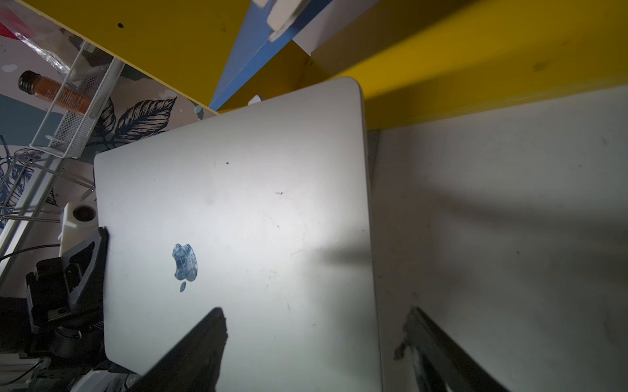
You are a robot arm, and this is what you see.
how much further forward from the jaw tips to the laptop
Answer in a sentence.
The laptop is 0.069 meters ahead.

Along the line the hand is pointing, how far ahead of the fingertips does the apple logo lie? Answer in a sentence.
It's 0.072 meters.

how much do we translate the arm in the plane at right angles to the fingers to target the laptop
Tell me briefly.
Just 0.056 meters to the left and 0.018 meters up.

